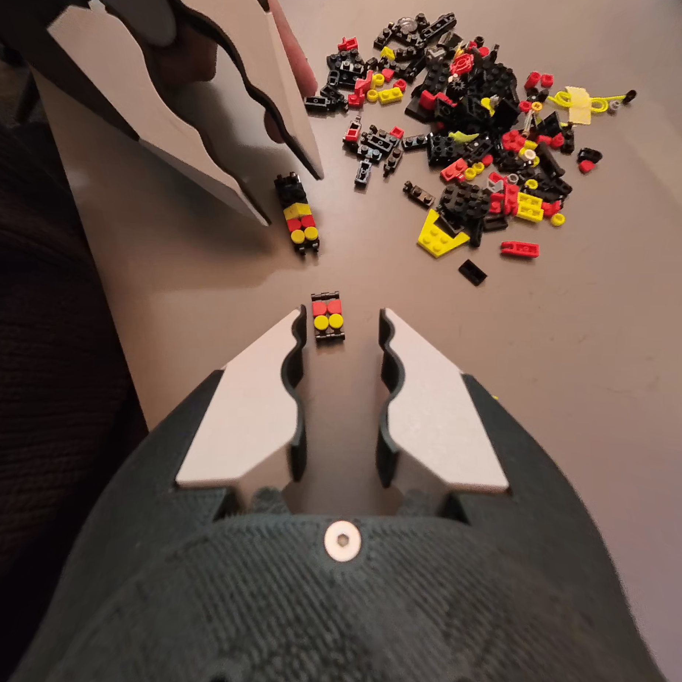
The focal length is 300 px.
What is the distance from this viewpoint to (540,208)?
192 millimetres

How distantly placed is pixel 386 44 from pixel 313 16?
6.1 cm

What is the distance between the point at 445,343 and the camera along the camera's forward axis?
6.82 inches

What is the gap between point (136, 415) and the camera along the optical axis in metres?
0.16

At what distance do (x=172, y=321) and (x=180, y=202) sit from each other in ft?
0.26

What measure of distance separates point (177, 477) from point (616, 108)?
34.7 centimetres

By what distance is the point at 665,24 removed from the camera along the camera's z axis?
0.24m

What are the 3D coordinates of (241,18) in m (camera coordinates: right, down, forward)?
(-0.040, -0.131, 0.119)

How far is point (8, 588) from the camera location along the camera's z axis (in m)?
0.11

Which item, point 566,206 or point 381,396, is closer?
point 381,396

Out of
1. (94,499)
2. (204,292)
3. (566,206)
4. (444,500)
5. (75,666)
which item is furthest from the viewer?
(566,206)

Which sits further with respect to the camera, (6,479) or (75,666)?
(6,479)

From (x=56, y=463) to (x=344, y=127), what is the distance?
24.6 cm

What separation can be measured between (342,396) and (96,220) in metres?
0.18

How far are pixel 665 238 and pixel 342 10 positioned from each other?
291mm

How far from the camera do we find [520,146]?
20.4 centimetres

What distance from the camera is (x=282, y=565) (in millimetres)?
48

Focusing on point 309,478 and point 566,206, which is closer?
point 309,478

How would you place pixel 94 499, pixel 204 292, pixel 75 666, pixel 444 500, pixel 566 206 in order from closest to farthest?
pixel 75 666
pixel 444 500
pixel 94 499
pixel 204 292
pixel 566 206

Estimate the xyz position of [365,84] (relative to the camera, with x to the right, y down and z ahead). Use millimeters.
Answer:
(17, -177, 203)

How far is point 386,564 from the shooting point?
0.05 meters

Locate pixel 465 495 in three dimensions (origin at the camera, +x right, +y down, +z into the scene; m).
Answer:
(0.026, 0.032, 0.061)

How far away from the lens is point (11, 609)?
4.47 inches
